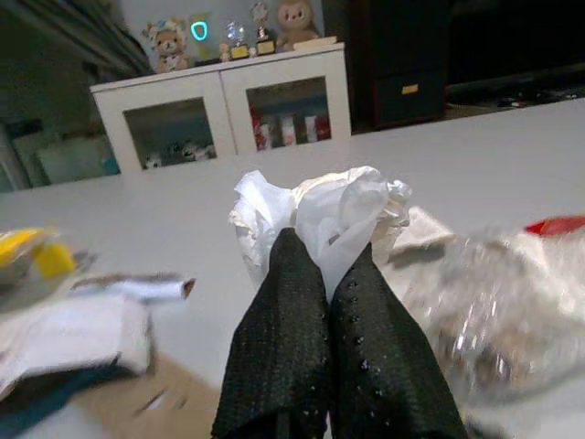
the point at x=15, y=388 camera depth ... 230 mm
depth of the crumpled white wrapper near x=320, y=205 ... 93 mm
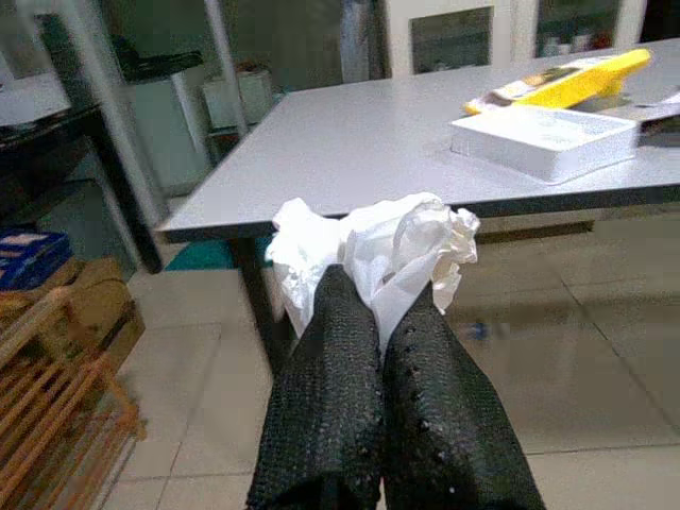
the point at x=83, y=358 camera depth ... 1067 mm
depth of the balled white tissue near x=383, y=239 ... 87 mm
